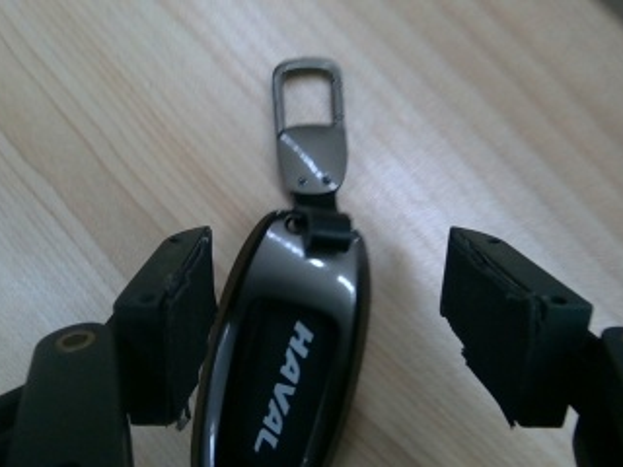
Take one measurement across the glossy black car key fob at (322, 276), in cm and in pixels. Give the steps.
Real size: about 3.6 cm
Endpoints: (238, 257), (369, 288)
Size in the image = sqrt((369 - 238)^2 + (288 - 257)^2) = 135 px
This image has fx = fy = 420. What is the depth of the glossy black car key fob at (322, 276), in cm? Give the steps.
Depth = focal length * real size / size in the image = 420 * 3.6 / 135 = 11.2 cm
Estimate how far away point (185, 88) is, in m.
0.14
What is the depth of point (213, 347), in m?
0.11
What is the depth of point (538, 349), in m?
0.07
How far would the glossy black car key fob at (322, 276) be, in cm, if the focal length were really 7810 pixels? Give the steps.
Depth = focal length * real size / size in the image = 7810 * 3.6 / 135 = 208.3 cm
